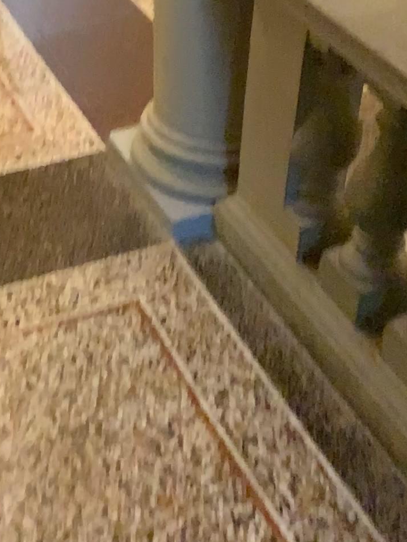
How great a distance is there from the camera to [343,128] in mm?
2090

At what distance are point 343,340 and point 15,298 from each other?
2.85ft

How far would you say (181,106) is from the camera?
8.26 feet

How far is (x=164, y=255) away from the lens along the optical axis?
2.55 m

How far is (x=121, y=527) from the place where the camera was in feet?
6.18

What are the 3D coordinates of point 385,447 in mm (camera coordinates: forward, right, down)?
(2041, 403, 391)

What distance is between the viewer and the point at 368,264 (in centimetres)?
205

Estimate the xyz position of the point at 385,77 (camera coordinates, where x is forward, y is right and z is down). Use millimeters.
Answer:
(1571, 311, -332)

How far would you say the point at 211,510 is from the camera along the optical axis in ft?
6.31

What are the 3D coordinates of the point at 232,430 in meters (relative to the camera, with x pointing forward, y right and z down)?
(2.09, 0.07, 0.36)

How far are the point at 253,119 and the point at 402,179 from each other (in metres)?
0.42

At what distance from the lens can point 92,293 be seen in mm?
2418

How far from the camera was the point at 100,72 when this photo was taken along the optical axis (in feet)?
11.1

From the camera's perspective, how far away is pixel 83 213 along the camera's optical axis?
2688 millimetres
